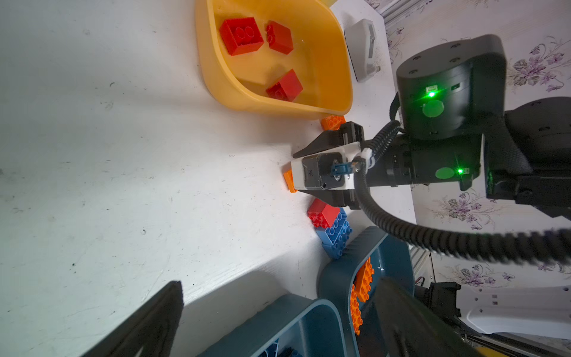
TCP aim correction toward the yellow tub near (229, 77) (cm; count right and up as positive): (-4.7, 8.1)
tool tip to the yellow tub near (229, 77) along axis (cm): 14.7
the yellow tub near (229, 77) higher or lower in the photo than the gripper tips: higher
